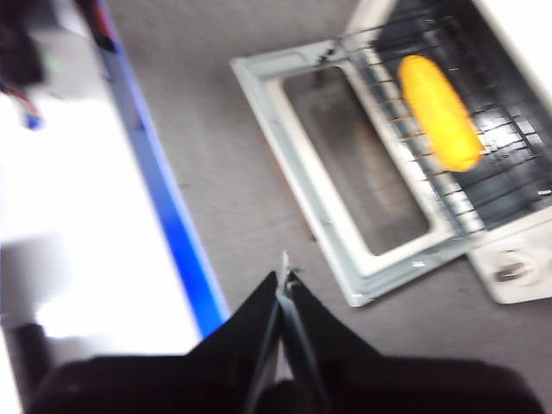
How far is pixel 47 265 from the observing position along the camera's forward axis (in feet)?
1.177

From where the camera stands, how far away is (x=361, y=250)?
0.391 meters

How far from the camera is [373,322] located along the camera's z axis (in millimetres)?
409

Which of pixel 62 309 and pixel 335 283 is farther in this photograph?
pixel 335 283

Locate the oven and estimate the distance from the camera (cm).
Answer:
(517,267), 37.7 cm

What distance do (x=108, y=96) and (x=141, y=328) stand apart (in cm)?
25.3

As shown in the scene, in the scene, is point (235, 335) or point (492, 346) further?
point (492, 346)

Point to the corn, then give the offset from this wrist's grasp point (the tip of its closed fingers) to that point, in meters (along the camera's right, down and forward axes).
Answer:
[438, 112], offset (0.157, -0.120, 0.260)

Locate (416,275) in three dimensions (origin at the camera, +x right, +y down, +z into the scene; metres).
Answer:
(0.149, 0.078, 0.436)

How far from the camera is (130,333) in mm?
354

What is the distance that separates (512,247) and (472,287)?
9.1 centimetres

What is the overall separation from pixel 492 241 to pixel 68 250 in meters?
0.415

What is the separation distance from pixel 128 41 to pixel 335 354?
18.80 inches

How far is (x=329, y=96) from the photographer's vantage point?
1.633ft

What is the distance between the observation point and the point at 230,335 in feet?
0.284

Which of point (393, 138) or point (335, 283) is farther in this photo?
point (393, 138)

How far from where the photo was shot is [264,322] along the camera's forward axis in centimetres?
9.3

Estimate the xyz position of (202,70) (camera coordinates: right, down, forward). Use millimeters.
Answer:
(-97, -163, 468)

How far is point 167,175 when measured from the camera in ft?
1.371
